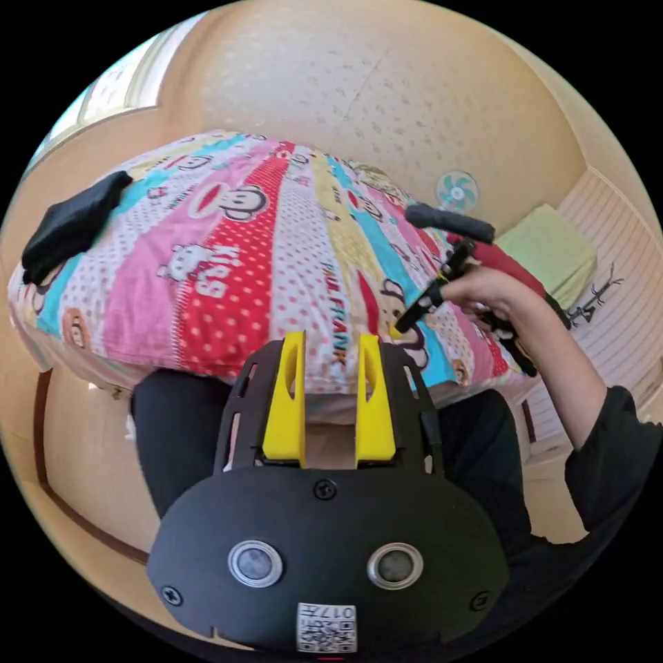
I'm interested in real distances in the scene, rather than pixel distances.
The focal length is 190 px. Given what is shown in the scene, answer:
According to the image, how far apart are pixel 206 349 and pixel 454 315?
50.5 centimetres

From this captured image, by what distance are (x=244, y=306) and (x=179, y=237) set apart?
0.192 m

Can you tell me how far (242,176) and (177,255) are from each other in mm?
429

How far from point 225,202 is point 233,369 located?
0.380 meters

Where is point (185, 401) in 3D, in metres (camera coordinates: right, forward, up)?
(-0.173, 0.179, -0.073)

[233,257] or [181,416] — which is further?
[233,257]

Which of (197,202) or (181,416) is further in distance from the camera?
(197,202)

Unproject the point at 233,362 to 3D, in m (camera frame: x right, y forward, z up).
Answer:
(-0.116, 0.203, -0.027)

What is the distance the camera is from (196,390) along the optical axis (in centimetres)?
19.2

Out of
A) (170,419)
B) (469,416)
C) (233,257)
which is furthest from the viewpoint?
(469,416)

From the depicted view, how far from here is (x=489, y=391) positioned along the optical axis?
41.4 centimetres

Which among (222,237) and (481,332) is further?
(481,332)

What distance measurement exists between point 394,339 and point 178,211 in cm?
48.2

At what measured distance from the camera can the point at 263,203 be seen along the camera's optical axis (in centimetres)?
36.7

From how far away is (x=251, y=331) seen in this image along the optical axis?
214 mm

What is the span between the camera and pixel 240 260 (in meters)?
0.250

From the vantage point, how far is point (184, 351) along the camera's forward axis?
18.3 centimetres

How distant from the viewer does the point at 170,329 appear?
0.177 m

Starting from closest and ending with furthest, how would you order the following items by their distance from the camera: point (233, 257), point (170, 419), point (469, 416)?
point (170, 419) → point (233, 257) → point (469, 416)

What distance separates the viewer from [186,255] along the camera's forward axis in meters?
0.219

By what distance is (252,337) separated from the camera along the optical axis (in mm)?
213

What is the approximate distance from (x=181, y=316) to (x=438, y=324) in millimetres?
432

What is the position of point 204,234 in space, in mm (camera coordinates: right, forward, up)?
(-218, 256, 172)
